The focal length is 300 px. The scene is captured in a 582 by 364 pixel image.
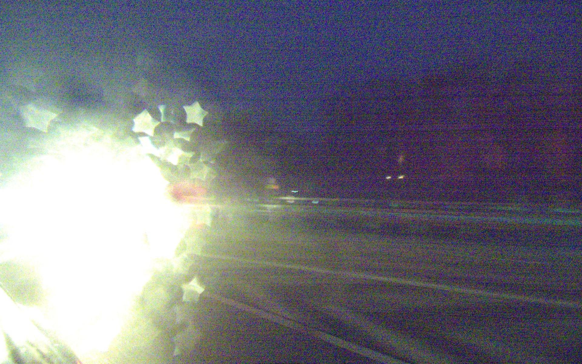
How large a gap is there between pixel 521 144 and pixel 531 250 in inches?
1594

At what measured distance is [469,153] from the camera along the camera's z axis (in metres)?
37.4

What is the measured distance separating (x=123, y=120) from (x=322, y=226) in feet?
218

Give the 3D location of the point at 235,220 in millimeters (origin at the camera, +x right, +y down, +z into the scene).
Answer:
(-2947, 2204, 17552)

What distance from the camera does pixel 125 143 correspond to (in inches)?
2582

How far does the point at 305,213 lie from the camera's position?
15.3m

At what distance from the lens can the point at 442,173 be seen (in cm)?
3466

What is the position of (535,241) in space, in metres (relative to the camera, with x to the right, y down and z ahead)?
(9.20, 2.18, 11.19)

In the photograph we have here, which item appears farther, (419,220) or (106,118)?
(106,118)

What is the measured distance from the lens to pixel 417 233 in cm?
1294

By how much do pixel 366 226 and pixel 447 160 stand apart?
31.5 metres

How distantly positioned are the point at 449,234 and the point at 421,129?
103 ft

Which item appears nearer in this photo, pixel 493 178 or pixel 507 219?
pixel 507 219

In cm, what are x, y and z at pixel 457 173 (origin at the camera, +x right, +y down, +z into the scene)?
(1942, -82, 3442)

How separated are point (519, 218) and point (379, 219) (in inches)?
202

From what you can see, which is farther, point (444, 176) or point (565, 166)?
point (565, 166)

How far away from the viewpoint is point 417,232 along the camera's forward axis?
13062 mm

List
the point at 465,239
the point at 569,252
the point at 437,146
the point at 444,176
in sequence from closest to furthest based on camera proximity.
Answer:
1. the point at 569,252
2. the point at 465,239
3. the point at 444,176
4. the point at 437,146

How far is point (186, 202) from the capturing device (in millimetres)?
21993

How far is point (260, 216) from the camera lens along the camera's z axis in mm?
16494

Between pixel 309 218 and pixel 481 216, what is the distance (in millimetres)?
7263

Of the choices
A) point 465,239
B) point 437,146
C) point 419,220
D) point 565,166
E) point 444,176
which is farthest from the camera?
point 565,166

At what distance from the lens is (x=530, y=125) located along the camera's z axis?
39.1 metres
